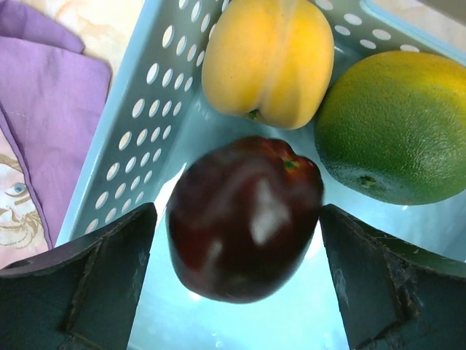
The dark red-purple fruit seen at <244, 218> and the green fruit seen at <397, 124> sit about 7.0cm from each other.
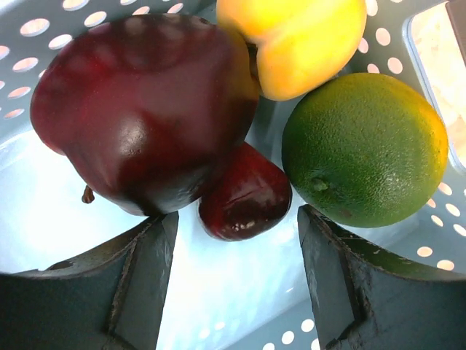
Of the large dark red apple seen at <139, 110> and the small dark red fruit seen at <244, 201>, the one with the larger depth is the small dark red fruit.
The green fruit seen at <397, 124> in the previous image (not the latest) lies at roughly 10.9cm from the camera.
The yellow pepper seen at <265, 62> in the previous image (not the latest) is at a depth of 11.4cm.
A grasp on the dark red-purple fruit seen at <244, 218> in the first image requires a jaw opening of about 7.0cm.
